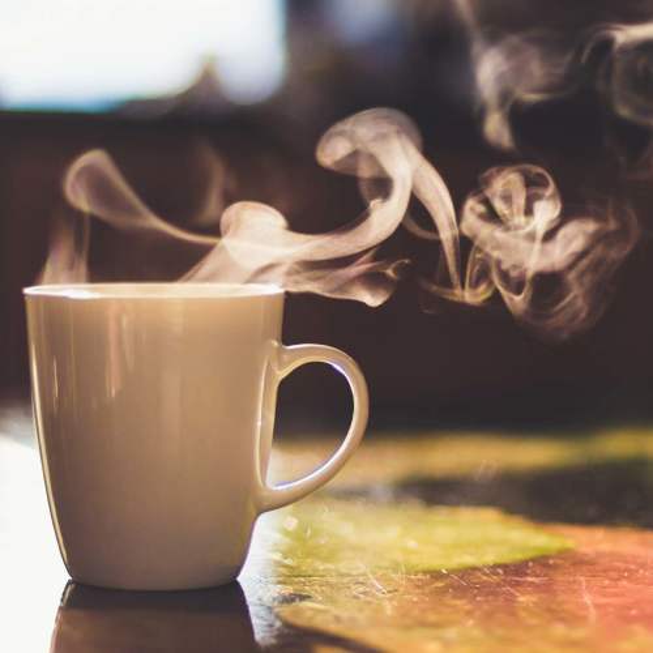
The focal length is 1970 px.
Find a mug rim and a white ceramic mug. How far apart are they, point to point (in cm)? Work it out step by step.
Mug rim: pixel (153, 289), depth ≈ 72.1 cm
White ceramic mug: pixel (163, 425), depth ≈ 64.9 cm
Difference across the image ≈ 4.7 cm
Depth difference = 72.1 − 64.9 = 7.2 cm
Distance = √(difference across the image² + depth difference²) = √(4.7² + 7.2²) = 8.6 cm
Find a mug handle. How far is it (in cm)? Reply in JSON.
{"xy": [349, 440], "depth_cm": 67.6}
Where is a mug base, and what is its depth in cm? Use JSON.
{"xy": [158, 583], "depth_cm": 64.8}
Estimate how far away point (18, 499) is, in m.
0.784
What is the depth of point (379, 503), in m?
0.776
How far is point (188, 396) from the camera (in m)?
0.650
